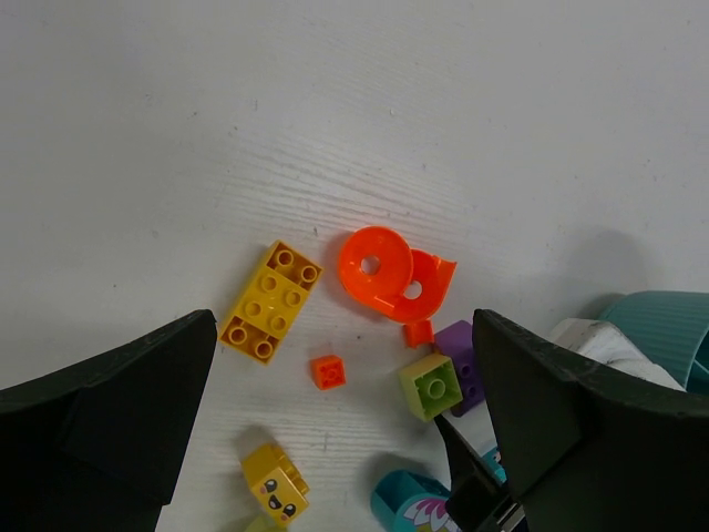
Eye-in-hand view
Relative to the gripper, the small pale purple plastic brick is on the right.
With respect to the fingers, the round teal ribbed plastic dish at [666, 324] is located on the right.
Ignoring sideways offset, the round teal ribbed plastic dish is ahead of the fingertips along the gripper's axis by 0.077 m.
